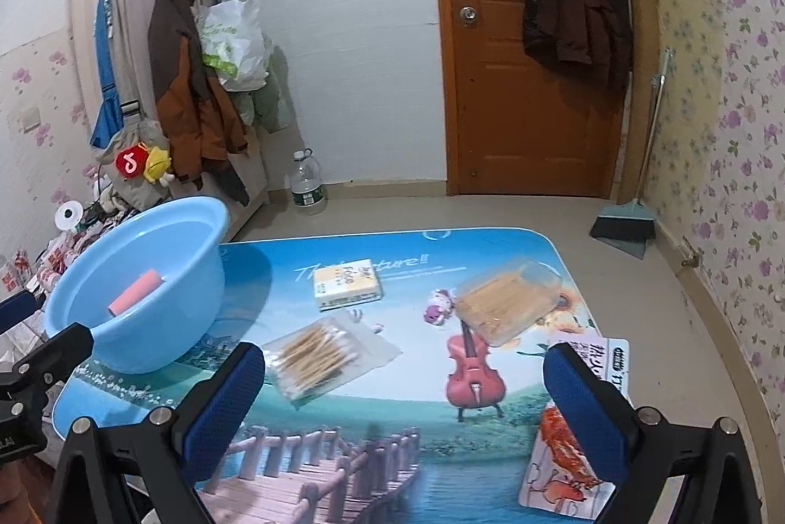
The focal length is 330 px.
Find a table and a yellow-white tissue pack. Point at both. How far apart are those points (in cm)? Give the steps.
Table: at (381, 444), depth ≈ 20.1 cm
Yellow-white tissue pack: at (347, 284), depth ≈ 31.9 cm
Offset across the image ≈ 10.8 cm
Depth offset = 31.9 - 20.1 = 11.8 cm
Distance = √(offset across the image² + depth offset²) = √(10.8² + 11.8²) = 16.0 cm
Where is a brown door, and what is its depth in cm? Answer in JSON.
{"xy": [512, 37], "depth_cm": 120.3}
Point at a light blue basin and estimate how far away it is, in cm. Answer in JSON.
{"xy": [197, 211], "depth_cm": 35.7}
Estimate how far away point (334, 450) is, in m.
0.199
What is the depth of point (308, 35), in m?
1.290
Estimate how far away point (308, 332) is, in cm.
27.6
